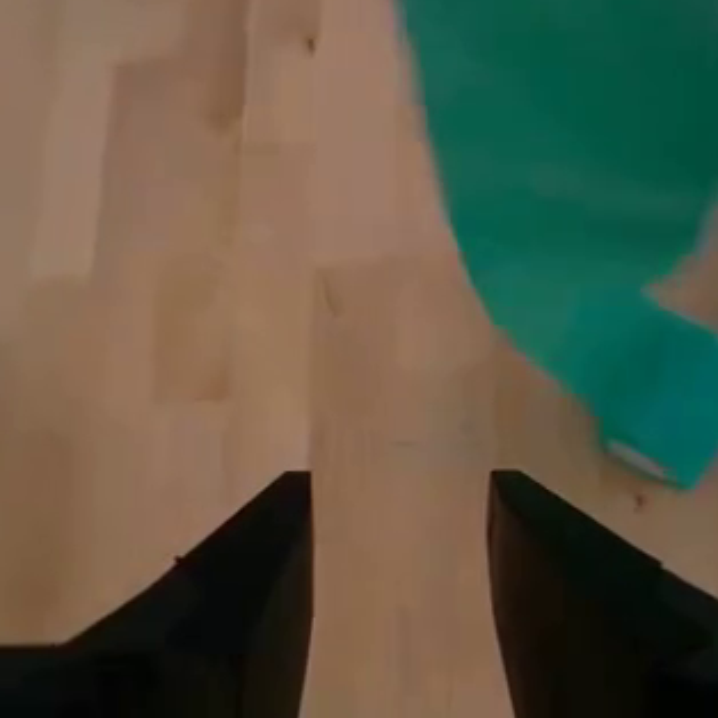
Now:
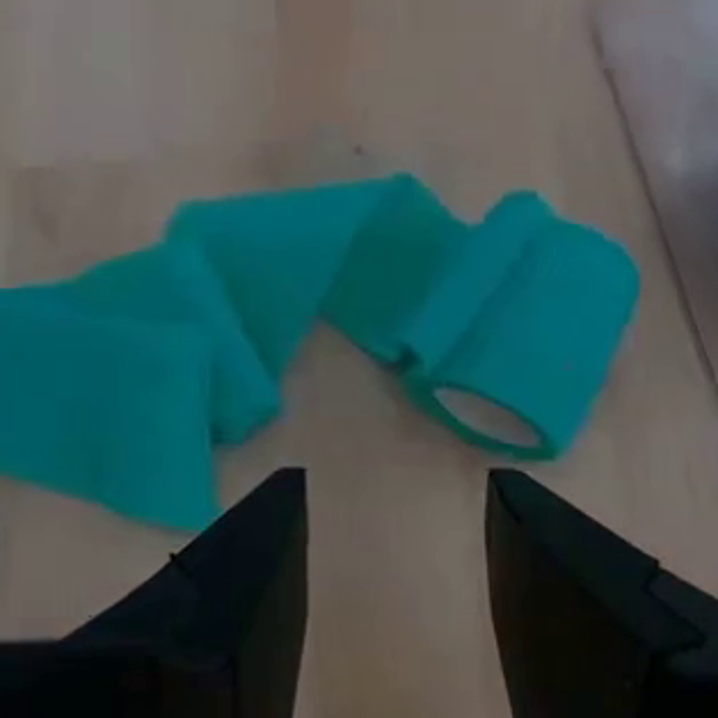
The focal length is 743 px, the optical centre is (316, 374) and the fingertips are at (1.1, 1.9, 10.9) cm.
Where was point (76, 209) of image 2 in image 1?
[356, 296]
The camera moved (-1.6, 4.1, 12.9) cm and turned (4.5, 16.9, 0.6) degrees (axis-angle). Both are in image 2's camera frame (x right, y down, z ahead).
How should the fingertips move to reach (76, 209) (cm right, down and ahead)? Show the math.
Match in image 1: (356, 296)
Lens distortion: small
Corrected for the turn = (356, 296) rotated by (-4.5, -16.9, -0.6) degrees = (133, 354)
Disparity in y = 354 - 209 = 145 px
Pixels from centre = 354 - 374 = -20 px
Depth = (focal length × move down - pixels from centre × move ahead) / disparity = (743 × 4.1 - (-20) × 12.9) / 145 = (3046.3 - (-258)) / 145 = 3304.3 / 145 = 22.8 cm
Right of the camera = (x - centre x) × depth / focal length = (76 - 316) × 22.8 / 743 = -7.4 cm
Down from the camera = (y - centre y) × depth / focal length = (209 - 374) × 22.8 / 743 = -5.1 cm
From the fingertips = (right, down, depth) - fingertips = (-7.4, -5.1, 22.8) - (1.1, 1.9, 10.9) = (-8.5, -7.0, 11.9) cm
Between the fingers? no
